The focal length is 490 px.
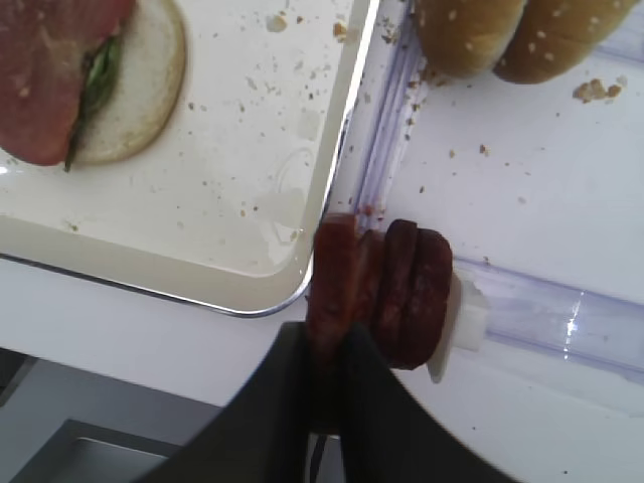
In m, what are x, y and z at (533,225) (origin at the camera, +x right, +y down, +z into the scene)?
(0.093, 0.000, 0.220)

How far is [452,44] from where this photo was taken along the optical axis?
0.468 ft

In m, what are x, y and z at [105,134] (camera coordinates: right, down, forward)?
(-0.093, -0.039, 0.210)

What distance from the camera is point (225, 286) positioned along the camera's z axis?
0.224 m

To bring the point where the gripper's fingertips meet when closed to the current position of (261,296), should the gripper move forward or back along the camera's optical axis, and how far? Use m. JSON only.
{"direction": "forward", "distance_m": 0.102}

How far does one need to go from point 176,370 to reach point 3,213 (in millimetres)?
111

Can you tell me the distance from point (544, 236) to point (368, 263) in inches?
3.80

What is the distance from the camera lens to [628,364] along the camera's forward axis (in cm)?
22.9

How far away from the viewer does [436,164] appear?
0.716ft

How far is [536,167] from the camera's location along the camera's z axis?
216 mm

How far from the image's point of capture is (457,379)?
0.779 feet

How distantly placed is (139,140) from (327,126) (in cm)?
8.1

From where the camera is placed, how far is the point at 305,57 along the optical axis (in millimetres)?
211

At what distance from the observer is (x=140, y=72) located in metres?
0.204

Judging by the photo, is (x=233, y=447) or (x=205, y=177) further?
(x=205, y=177)

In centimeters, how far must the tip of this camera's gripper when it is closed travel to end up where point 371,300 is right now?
5.3

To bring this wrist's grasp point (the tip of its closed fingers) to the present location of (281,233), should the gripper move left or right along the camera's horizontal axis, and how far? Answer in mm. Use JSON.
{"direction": "left", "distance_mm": 20}

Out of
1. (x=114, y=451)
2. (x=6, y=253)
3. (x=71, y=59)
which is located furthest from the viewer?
(x=114, y=451)

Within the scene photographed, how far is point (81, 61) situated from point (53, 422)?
391mm

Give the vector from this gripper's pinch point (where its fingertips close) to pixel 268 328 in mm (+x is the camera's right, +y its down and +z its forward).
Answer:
(-27, 17, 119)

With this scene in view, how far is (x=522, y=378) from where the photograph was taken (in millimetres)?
235

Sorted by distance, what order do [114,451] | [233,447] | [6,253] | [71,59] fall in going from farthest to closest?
[114,451] → [6,253] → [71,59] → [233,447]

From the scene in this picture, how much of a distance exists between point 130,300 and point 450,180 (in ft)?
0.532

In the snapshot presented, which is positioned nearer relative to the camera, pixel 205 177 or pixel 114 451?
pixel 205 177

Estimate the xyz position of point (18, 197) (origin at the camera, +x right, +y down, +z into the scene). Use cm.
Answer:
(-14.3, -1.3, 23.2)

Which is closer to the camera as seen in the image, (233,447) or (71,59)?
(233,447)

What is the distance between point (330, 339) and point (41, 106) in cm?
15.9
